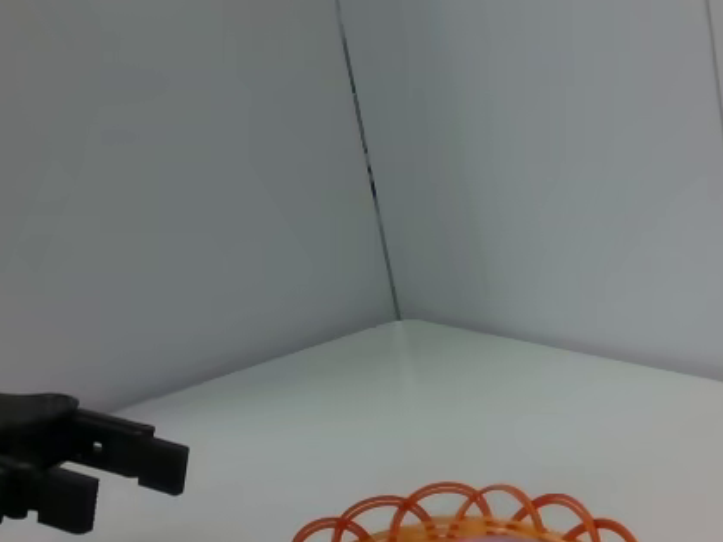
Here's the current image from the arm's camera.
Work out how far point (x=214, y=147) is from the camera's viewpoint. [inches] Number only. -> 35.0
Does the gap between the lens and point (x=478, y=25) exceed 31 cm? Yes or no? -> yes
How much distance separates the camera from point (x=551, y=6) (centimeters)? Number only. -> 71.6
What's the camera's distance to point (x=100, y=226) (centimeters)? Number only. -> 84.5
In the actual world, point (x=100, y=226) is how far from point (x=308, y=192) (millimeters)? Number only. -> 190
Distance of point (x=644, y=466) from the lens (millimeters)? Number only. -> 552
